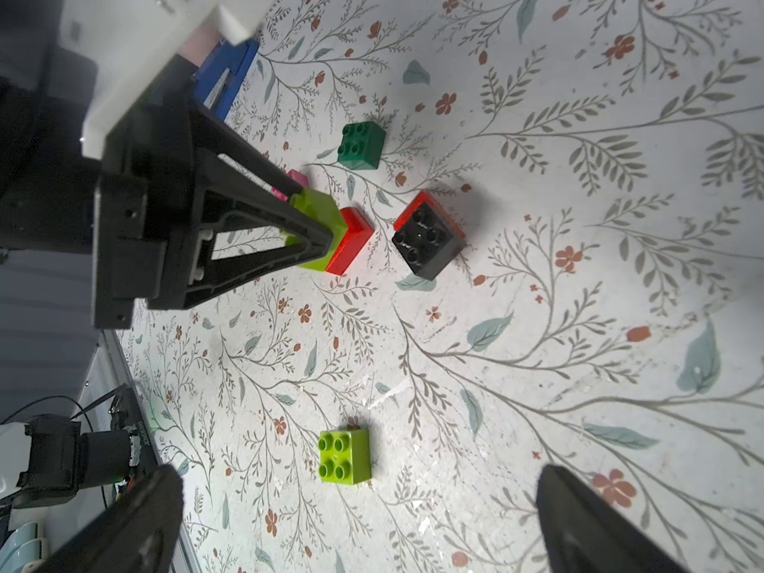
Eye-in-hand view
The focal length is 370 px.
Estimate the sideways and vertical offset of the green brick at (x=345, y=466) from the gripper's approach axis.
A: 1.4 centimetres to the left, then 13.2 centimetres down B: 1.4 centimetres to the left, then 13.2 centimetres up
A: 1.4 centimetres to the left, then 13.2 centimetres down
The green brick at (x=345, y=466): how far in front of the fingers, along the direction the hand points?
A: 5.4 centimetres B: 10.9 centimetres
B: 10.9 centimetres
